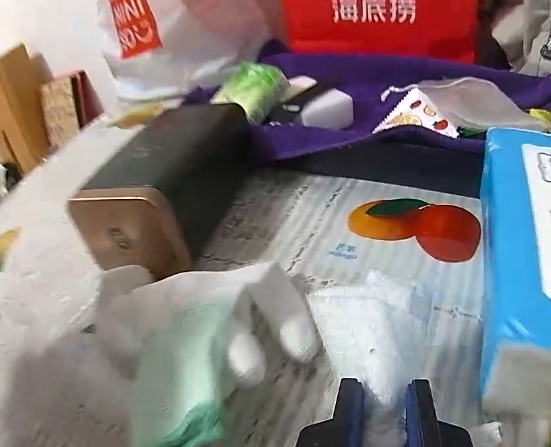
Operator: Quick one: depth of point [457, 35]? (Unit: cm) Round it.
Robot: 38 centimeters
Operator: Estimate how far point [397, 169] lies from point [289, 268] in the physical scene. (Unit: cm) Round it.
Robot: 10 centimeters
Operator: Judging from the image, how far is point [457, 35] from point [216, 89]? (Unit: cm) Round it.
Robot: 26 centimeters
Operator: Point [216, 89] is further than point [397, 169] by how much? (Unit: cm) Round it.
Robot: 13 centimeters
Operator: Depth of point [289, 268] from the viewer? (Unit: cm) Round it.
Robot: 24 centimeters
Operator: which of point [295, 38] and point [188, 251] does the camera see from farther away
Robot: Point [295, 38]
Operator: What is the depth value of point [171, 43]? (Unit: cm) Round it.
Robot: 45 centimeters
